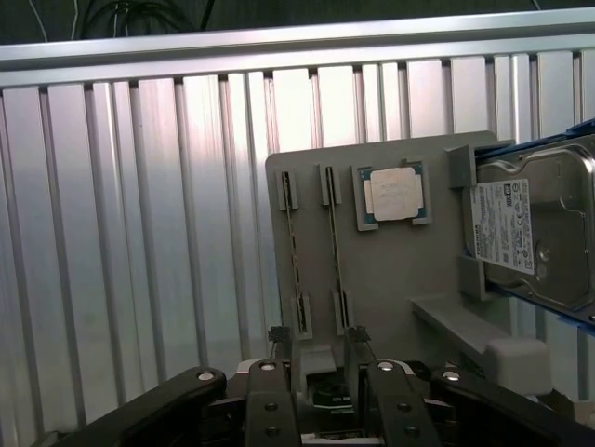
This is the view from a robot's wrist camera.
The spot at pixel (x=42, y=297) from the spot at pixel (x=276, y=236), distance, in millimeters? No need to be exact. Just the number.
223
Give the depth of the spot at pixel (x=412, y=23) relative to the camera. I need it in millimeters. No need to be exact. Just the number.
324
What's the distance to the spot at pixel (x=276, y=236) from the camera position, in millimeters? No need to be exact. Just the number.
325
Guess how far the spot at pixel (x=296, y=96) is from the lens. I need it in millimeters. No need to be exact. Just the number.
327
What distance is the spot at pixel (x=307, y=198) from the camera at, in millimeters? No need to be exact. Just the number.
321
